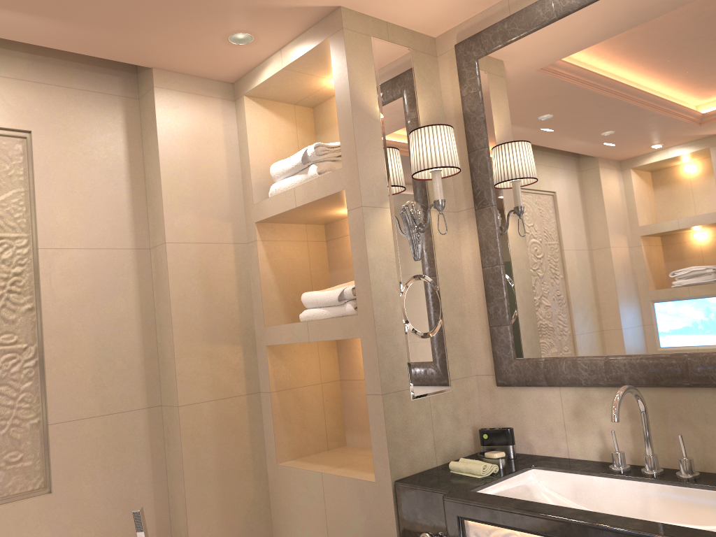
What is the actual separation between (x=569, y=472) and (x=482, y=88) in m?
1.38

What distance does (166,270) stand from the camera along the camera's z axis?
8.02 ft

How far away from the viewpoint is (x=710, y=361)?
1.73 metres

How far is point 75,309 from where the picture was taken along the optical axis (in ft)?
7.66

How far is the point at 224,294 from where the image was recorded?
258 cm

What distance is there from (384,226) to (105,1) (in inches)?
46.1

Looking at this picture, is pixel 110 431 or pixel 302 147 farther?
pixel 302 147

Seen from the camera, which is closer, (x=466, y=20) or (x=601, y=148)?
(x=601, y=148)

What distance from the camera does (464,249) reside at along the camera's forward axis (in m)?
2.42

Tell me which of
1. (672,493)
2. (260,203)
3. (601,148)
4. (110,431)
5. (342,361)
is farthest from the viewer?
(342,361)

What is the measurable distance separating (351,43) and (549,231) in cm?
96

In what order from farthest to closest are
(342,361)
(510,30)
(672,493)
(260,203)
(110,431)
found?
(342,361), (260,203), (110,431), (510,30), (672,493)

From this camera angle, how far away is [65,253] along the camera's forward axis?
234 cm

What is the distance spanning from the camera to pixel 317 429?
2702 mm

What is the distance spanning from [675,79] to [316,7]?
1192 mm

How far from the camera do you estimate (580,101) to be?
2.02 m

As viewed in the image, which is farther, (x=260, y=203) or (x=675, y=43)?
(x=260, y=203)

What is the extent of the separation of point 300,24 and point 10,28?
3.25 feet

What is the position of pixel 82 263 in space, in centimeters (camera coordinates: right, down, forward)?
(-105, -2, 237)

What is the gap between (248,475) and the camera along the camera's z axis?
2.54m

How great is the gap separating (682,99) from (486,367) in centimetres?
112

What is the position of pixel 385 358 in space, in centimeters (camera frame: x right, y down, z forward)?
(9, 30, 210)

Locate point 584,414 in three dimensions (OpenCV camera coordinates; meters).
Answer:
(0.75, 0.49, 2.05)
